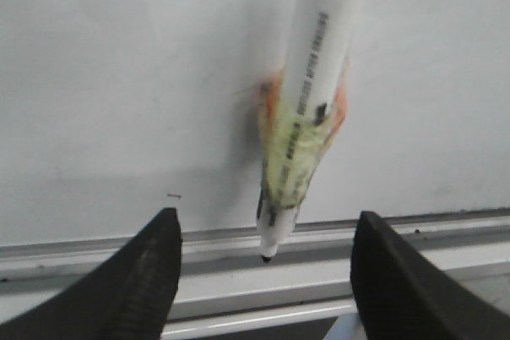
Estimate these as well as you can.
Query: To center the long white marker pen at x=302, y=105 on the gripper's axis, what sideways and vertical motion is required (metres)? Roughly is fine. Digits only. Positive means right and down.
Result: 0.01, -0.04
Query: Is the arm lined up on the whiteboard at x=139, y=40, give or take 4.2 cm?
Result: No
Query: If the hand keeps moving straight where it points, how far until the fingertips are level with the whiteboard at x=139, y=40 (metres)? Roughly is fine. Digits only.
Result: 0.02
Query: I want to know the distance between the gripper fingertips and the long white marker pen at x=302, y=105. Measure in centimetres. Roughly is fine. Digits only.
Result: 4
